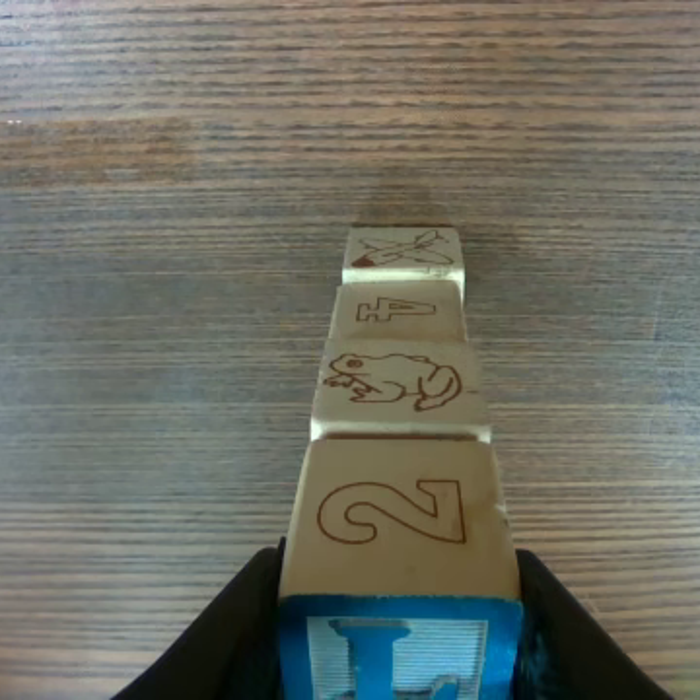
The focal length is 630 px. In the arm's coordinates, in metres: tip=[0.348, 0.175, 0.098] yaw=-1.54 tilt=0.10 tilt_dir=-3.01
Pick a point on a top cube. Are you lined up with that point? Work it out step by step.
Top cube: pixel (401, 253)
Spot straight below the gripper: (397, 579)
Offset right in the picture ≈ 0.001 m
Offset up in the picture ≈ 0.017 m
Picture right, in the arm's axes = (cos(yaw), sin(yaw)) = (cos(-1.54), sin(-1.54)) = (0.031, -1.000)
Picture up, in the arm's axes = (-sin(yaw), cos(yaw)) = (1.000, 0.031)
Move = offset right × picture right + offset up × picture up = 0.001 × (0.031, -1.000) + 0.017 × (1.000, 0.031) = (0.017, 0.000) m
New position = tip + move = (0.348, 0.175) + (0.017, 0.000) = (0.365, 0.175) m
Length of the move = √(0.017² + 0.000²) = 0.017 m
Lined up (within 0.02 m)? 0.017 < 0.02, so yes
